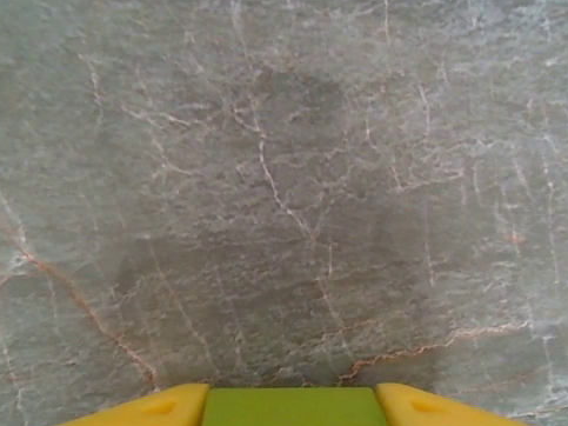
What distance is the spot at pixel 29,42 from the camera at, in cm?

7.9

Is the spot at pixel 525,287 less than 4cm from the camera? Yes or no?

No

Estimate the real-world distance between the spot at pixel 418,281 and the spot at pixel 525,287. Answer in cm.

2.2

What is the direct line distance between the spot at pixel 205,238 and the spot at pixel 561,168, in cm?

6.9

